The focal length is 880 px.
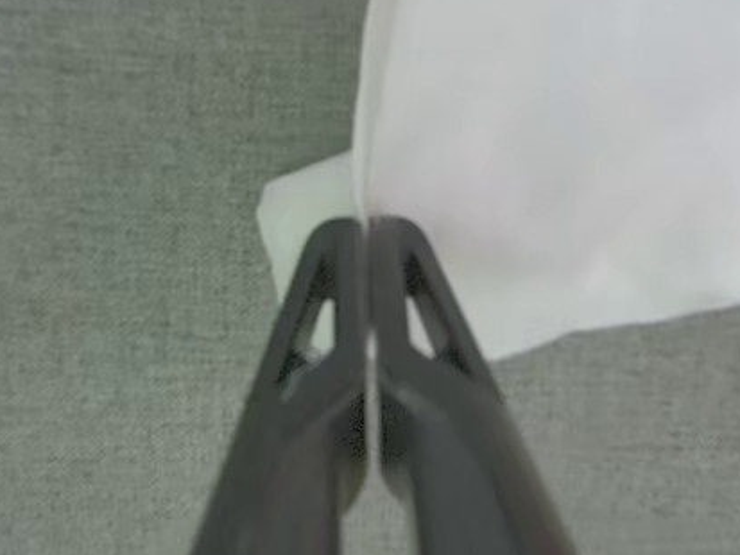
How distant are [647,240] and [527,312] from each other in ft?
0.065

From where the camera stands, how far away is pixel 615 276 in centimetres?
12.7

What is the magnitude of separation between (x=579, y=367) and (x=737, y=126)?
0.174 ft

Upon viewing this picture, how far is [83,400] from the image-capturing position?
0.156m

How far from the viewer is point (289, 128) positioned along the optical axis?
13.6 centimetres

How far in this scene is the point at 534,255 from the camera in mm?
123

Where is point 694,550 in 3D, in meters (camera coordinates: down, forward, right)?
(0.054, 0.179, 0.064)

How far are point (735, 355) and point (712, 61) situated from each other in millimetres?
60

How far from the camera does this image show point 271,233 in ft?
0.456

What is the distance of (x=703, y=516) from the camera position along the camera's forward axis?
174 mm

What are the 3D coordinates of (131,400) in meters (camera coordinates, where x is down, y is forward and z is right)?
(0.021, 0.156, -0.041)

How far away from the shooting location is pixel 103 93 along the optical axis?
0.133 metres

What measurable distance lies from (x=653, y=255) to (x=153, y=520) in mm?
104

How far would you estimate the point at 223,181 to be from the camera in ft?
0.456

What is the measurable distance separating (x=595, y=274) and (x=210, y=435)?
75mm

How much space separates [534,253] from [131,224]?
64mm

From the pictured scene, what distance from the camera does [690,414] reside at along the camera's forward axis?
0.162 meters

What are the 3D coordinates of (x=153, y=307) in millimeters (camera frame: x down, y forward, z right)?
(5, 148, -36)
